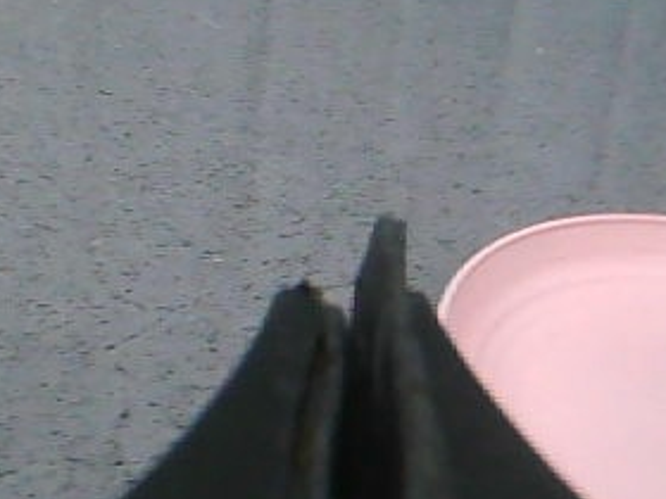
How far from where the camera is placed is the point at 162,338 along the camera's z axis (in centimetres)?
38.4

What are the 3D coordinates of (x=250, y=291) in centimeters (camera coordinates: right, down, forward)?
(-2.9, 1.4, 41.4)

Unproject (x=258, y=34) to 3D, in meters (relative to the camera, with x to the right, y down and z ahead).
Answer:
(-0.041, -0.116, 0.622)

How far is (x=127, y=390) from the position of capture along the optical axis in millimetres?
361

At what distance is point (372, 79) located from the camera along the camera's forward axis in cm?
58.7

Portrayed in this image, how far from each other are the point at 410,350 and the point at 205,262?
1.069 ft

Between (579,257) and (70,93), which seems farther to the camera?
(70,93)

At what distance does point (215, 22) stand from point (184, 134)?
0.141m

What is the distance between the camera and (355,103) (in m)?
0.562

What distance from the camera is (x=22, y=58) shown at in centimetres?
56.0

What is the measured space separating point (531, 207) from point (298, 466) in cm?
41.2

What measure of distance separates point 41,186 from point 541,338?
20.2cm

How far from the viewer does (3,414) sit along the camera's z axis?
347 millimetres

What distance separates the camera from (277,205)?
46.7cm

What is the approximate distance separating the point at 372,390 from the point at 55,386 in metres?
0.266

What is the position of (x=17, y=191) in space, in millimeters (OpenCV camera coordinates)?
(-121, -23, 454)

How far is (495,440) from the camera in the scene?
9.0 centimetres

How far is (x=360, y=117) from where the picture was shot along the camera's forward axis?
0.546 meters

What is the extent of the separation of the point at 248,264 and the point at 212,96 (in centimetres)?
14.5
